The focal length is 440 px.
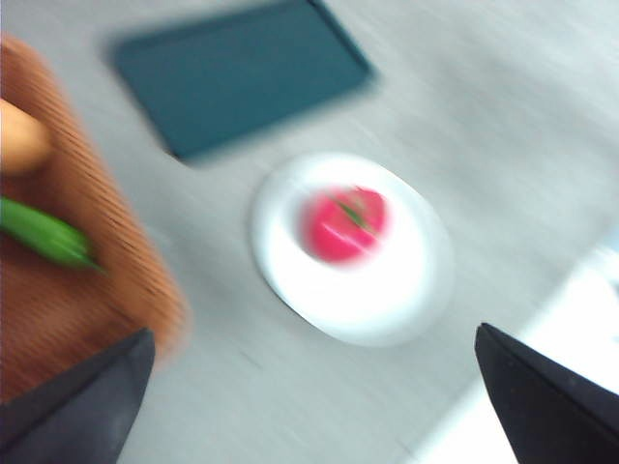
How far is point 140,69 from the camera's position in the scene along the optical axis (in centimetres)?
43.8

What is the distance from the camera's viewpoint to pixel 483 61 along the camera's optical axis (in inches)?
24.29

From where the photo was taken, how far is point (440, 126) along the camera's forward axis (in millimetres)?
542

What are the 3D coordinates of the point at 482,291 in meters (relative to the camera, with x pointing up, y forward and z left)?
(-0.062, 0.464, -0.174)

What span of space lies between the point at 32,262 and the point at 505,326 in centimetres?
43.3

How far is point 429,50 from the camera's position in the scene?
1.937ft

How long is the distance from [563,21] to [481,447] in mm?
682

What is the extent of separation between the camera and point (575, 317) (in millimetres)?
489

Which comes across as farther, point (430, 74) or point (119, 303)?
point (430, 74)

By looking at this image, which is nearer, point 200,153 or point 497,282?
point 200,153

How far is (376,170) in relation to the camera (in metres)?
0.463

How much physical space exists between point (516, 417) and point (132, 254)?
0.897 ft

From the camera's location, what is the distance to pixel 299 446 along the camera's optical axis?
35.1 cm

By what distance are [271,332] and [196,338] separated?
62 millimetres

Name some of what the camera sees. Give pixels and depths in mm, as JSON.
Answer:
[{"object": "tomato", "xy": [345, 225], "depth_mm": 382}, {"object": "green vegetable", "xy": [44, 235], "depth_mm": 313}]

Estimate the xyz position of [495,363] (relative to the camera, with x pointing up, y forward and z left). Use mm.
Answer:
(-33, 109, -44)

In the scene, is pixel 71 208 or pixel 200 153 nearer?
pixel 71 208

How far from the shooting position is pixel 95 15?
1.479ft
